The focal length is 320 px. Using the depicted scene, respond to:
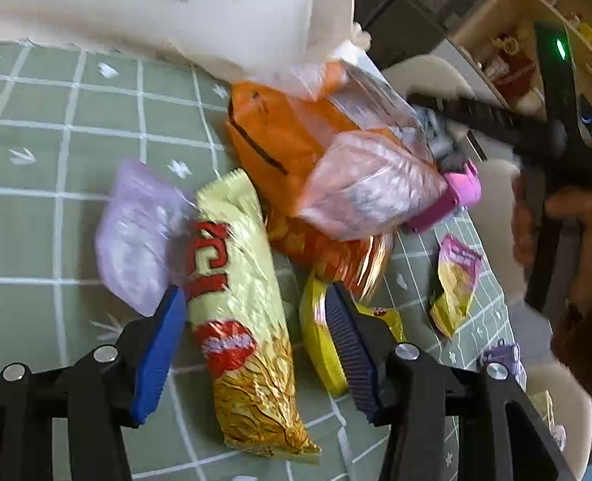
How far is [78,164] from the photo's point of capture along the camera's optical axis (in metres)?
0.147

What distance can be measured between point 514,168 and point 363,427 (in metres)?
0.871

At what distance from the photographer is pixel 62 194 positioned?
13.5 centimetres

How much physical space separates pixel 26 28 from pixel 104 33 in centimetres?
7.2

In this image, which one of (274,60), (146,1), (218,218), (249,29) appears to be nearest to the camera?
(218,218)

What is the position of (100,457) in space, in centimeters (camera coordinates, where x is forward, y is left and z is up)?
(4.2, 3.4, -4.3)

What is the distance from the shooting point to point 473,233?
1.613ft

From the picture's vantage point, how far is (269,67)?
252mm

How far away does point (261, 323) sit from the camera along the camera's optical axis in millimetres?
141

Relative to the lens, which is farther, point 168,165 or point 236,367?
point 168,165

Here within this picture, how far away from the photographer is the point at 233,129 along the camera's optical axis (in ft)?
0.718

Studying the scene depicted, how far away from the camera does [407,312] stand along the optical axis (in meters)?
0.272

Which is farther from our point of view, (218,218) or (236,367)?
(218,218)

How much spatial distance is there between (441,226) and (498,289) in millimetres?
185

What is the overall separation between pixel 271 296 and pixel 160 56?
217 mm

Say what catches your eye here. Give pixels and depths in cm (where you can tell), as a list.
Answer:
- lilac packet (138,236): 13.5 cm
- small yellow-pink wrapper (457,283): 32.0 cm
- yellow wrapper (320,341): 17.3 cm
- clear plastic bag (367,189)
- orange bag (287,146): 20.7 cm

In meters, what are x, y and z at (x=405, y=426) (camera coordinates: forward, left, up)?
(0.058, -0.024, -0.040)

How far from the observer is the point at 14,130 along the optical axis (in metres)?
0.125
